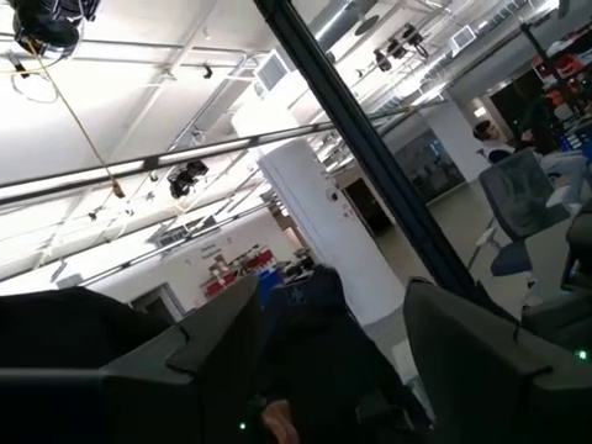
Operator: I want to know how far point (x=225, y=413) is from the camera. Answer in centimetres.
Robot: ~7.3 cm.
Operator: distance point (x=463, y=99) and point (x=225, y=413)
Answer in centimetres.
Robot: ~518.8 cm.
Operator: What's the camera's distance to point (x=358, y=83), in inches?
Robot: ~193.1 in.
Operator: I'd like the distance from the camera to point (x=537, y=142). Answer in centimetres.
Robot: ~376.4 cm.
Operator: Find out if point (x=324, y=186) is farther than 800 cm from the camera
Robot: No.
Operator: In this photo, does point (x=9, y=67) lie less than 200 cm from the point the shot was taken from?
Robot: No.
